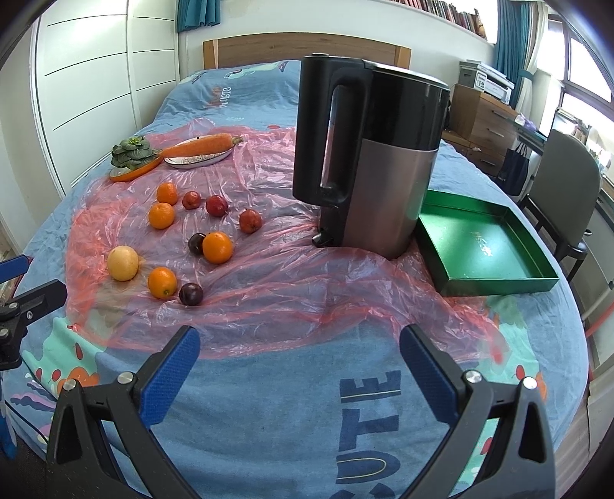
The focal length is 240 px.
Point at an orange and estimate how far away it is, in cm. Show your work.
Position in the image: (216, 243)
Edge pixels: (217, 231), (217, 263)
Span in the image = 263 − 231 = 32 px
Actual span ≈ 4.1 cm
Depth = focal length × actual span / span in the image = 240 × 4.1 / 32 = 30.7 cm
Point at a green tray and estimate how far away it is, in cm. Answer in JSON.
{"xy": [476, 248], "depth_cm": 31.6}
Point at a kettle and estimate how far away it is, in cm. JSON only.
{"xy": [369, 122], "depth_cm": 18.9}
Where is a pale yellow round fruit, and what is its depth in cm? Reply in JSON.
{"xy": [122, 260], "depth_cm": 25.3}
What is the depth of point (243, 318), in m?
0.232
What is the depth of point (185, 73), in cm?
134.4
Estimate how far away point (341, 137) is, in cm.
21.3
